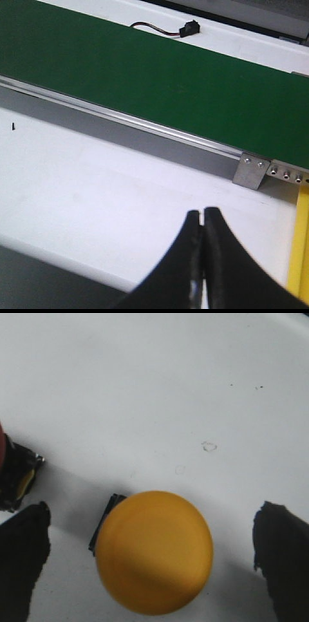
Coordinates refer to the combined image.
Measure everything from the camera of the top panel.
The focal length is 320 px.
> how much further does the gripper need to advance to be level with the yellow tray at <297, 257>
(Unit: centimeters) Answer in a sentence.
To be level with the yellow tray at <297, 257>, the gripper must still advance 17.8 cm.
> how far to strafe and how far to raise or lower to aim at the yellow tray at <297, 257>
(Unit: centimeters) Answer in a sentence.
The gripper is lined up with the yellow tray at <297, 257> once it moves 9.8 cm to the right and 15.7 cm down.
